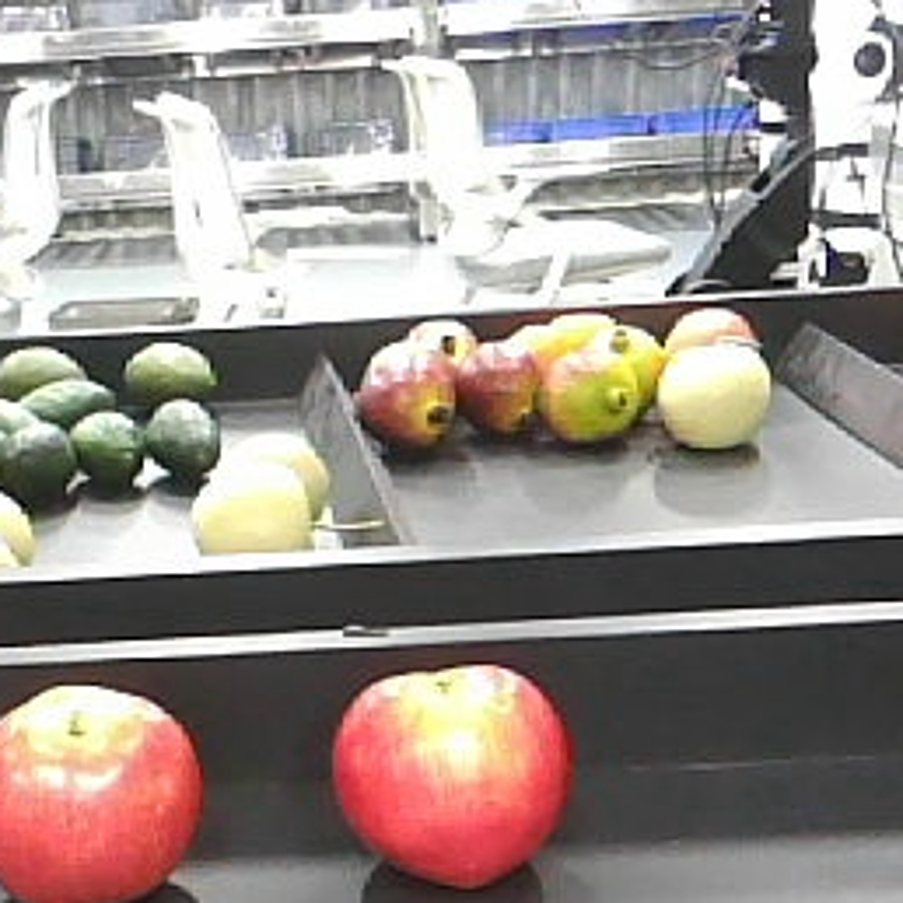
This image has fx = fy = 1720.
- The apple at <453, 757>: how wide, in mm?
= 97
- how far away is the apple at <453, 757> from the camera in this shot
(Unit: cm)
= 69.0
